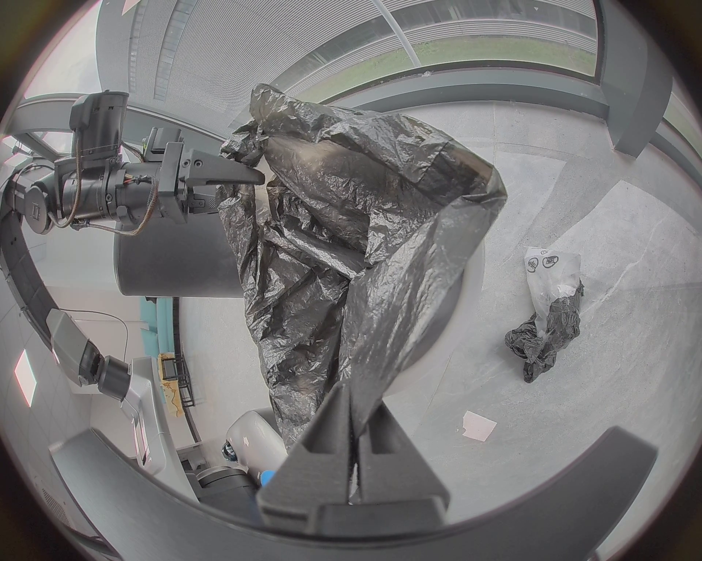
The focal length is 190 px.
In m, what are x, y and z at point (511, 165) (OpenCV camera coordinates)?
(0.290, -0.210, 0.243)

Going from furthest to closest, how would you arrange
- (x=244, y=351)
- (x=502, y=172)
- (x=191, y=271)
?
1. (x=244, y=351)
2. (x=191, y=271)
3. (x=502, y=172)

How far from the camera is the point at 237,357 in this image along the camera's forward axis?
856mm

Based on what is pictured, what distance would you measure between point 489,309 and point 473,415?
195 mm

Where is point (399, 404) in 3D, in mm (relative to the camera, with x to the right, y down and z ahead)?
(102, 256, 348)

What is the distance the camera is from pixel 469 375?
0.278 meters

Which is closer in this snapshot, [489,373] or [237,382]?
[489,373]

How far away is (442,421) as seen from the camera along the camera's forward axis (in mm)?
292

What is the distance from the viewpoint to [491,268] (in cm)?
27.1

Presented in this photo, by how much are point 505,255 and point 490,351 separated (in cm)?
16.0

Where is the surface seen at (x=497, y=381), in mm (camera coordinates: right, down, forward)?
(247, 167, 248)

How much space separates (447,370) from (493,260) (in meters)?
0.207

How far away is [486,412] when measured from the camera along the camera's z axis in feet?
0.815

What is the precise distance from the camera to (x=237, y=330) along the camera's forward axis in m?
0.858

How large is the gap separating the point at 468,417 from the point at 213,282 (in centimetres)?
59.5

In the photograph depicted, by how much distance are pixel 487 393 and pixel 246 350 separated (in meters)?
0.903

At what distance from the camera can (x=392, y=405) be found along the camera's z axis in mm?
356

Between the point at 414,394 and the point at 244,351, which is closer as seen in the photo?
the point at 414,394

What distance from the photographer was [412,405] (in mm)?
332

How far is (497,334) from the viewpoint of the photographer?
25.8cm

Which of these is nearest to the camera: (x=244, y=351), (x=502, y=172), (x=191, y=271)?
(x=502, y=172)

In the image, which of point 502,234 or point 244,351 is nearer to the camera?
point 502,234

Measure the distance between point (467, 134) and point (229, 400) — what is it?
5.358 feet
